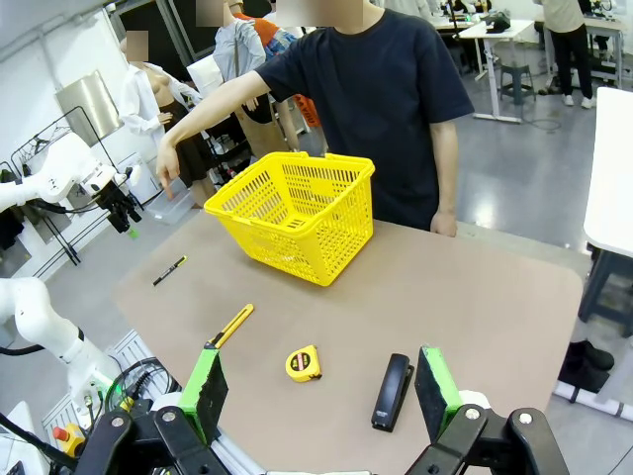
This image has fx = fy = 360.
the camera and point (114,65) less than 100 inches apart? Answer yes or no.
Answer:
no
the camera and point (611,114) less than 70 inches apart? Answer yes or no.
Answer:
yes
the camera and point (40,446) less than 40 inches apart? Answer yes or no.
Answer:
yes
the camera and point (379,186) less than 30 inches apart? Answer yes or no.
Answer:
no
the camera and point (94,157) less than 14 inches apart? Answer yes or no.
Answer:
no
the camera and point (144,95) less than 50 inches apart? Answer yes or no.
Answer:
no
